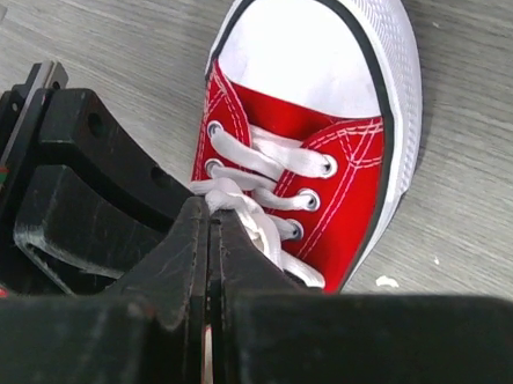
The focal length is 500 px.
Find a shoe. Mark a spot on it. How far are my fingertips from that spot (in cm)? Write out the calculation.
Where the fingertips would meet: pixel (210, 209), depth ~ 14.9 cm
Shoe: pixel (308, 145), depth ~ 18.7 cm
Ahead = object depth - fingertip depth = 18.7 - 14.9 = 3.8 cm
Right of the fingertips ~ 3.6 cm
Down from the fingertips ~ -2.0 cm
Distance = sqrt(ahead**2 + right**2 + down**2) = sqrt(3.8**2 + 3.6**2 + (-2.0)**2) = 5.6 cm
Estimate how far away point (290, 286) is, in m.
0.082
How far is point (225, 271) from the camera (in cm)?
8.9
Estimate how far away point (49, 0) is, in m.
0.298
